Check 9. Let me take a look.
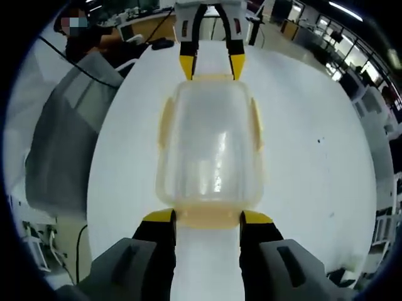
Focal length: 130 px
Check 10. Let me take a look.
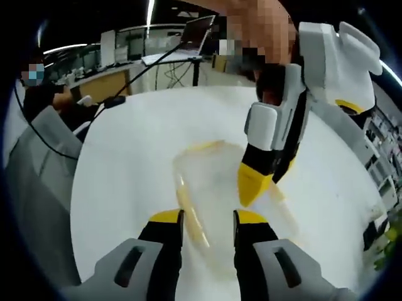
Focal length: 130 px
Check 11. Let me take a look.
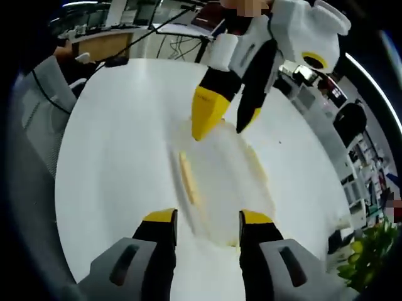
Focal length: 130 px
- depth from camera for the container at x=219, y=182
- 23.4 cm
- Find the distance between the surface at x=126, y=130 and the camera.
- 22.0 cm
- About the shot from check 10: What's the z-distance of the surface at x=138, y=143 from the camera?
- 28.2 cm
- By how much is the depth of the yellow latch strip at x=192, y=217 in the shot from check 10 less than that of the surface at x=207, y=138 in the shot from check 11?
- 9.5 cm
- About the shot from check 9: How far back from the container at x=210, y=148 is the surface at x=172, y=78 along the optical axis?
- 13.0 cm
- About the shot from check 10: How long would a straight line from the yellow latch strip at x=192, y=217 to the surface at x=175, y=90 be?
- 53.1 cm
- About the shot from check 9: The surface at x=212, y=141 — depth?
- 19.8 cm
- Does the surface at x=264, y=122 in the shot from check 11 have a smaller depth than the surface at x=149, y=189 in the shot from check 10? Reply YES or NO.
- NO
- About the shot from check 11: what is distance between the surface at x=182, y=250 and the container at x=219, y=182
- 13.4 cm
